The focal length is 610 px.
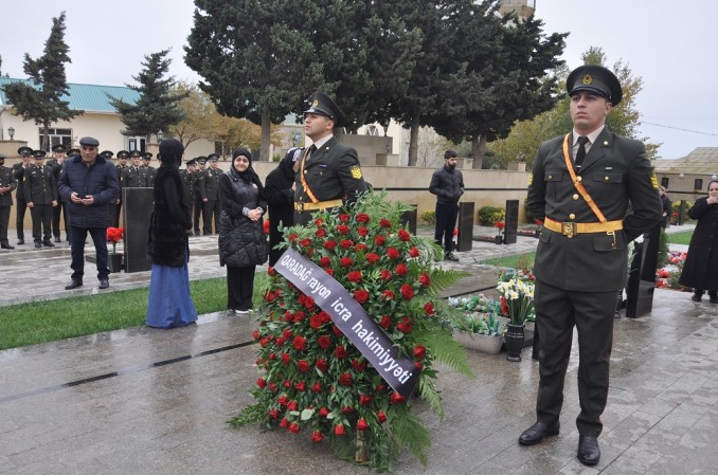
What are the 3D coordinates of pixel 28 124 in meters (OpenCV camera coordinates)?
(-21.79, -7.46, 39.82)

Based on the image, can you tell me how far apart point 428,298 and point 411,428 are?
2.45 ft

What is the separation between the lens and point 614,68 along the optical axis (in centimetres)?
3531

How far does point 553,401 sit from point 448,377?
4.49ft

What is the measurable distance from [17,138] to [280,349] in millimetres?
42319

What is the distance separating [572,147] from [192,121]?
118 ft

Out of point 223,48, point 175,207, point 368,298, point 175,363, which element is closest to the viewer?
point 368,298

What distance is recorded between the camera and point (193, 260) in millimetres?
11714

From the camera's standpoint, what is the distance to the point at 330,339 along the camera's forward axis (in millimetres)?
3544

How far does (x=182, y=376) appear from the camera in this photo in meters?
5.15

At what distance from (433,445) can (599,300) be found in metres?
1.38

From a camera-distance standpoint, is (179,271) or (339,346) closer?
(339,346)

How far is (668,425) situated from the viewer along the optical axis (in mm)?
4308

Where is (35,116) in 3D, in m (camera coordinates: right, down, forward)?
(-16.04, -5.99, 29.99)

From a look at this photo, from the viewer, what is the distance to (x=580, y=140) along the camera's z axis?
3858mm

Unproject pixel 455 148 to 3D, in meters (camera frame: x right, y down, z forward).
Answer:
(7.32, -6.72, 45.78)

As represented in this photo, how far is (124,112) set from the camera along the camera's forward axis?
101 ft

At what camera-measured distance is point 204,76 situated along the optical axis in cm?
2105

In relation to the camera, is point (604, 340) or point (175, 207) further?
point (175, 207)

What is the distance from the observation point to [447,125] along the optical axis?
25.5m

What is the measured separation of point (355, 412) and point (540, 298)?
1.44 meters

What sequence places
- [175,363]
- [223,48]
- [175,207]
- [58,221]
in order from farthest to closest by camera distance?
1. [223,48]
2. [58,221]
3. [175,207]
4. [175,363]
